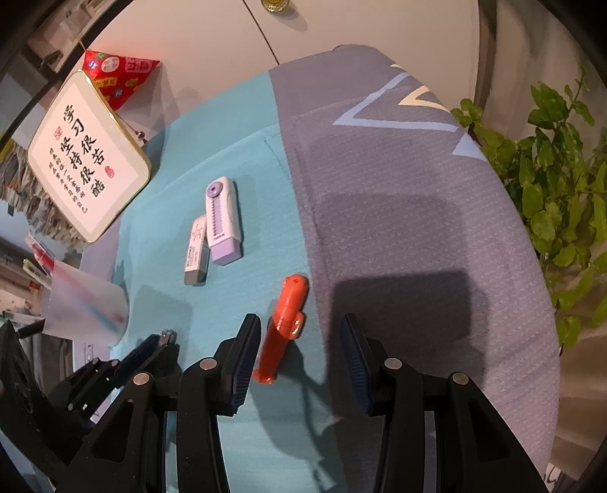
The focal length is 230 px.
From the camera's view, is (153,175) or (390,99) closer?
(390,99)

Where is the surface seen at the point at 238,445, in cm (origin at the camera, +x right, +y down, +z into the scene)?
(-4.2, 12.4, 11.5)

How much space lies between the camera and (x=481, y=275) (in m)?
0.105

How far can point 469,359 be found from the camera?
3.67 inches

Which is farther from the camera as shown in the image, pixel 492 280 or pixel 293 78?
pixel 293 78

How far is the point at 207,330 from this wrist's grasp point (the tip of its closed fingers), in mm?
74

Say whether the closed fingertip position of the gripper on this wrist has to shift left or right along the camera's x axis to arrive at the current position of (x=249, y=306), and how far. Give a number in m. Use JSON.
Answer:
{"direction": "left", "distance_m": 0.035}

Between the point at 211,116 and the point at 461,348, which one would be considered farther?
the point at 211,116

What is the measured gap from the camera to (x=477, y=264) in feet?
0.355

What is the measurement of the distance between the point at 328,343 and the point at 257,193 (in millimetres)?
124

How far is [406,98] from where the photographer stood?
165 mm

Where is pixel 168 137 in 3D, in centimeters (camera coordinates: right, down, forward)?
(-21.5, -19.8, 29.7)

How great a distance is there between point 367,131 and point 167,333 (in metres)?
0.231

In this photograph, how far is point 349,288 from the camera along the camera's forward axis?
131mm

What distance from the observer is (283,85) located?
0.235 m

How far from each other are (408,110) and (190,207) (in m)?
0.221

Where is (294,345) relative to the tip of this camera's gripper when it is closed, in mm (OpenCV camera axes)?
(-5, 14, 0)

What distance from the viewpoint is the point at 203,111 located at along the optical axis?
28.5 cm

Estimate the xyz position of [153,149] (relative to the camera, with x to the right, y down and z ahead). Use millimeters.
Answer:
(-246, -182, 302)

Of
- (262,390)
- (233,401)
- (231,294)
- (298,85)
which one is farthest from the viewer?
(298,85)

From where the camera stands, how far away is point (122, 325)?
18.3 cm

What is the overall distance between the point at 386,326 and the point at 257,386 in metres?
0.085

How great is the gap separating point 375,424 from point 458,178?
163mm

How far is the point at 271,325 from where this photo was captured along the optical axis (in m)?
0.129

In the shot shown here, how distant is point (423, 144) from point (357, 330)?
14.4 centimetres

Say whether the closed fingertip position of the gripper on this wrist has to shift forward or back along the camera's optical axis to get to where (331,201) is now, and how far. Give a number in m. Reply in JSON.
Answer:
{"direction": "forward", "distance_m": 0.025}

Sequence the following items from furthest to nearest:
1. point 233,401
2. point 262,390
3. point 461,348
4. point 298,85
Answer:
point 298,85, point 262,390, point 461,348, point 233,401
